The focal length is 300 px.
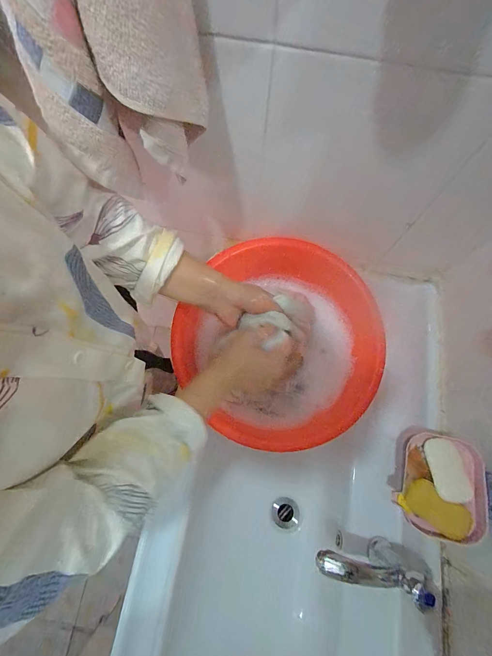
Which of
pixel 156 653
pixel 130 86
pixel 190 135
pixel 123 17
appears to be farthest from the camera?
pixel 156 653

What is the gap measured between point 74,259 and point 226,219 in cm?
32.1

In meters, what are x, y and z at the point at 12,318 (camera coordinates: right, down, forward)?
(-0.173, -0.007, 0.220)

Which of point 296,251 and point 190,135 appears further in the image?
point 296,251

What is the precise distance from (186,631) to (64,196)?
721 mm

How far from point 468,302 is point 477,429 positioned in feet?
0.675

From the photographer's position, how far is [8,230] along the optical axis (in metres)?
0.220

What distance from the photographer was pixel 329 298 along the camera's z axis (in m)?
0.593

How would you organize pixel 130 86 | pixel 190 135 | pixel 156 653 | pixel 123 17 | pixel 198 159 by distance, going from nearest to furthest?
pixel 123 17 < pixel 130 86 < pixel 190 135 < pixel 198 159 < pixel 156 653

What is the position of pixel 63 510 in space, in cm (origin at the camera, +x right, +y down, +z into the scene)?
(-15.1, 15.2, 24.7)

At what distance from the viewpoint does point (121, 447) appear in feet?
1.022

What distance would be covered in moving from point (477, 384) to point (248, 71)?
21.54 inches

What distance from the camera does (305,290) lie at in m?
0.612

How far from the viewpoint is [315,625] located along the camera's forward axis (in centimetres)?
53.7

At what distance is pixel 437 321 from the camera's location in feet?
1.785

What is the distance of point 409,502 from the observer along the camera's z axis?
1.351 ft

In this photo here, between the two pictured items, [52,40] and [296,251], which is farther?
[296,251]

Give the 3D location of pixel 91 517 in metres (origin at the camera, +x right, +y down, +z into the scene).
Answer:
(-0.135, 0.165, 0.260)

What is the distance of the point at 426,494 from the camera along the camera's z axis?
15.98 inches

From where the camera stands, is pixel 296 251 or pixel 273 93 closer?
pixel 273 93

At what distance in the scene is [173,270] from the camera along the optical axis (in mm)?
382

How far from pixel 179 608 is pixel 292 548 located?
0.241 meters

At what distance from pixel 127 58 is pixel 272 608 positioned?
829 mm
